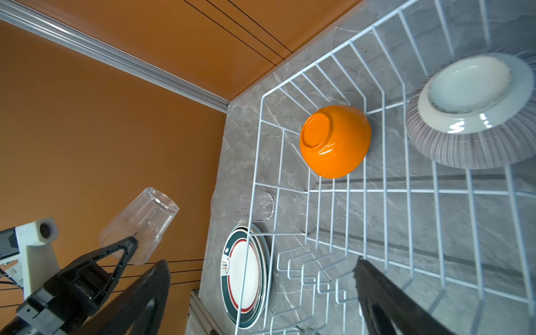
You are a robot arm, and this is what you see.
On the horizontal axis of the image, the dish rack at <319, 275> is positioned relative to the gripper on the right.
To avoid the orange bowl at <335, 130>, the gripper should sidestep left.
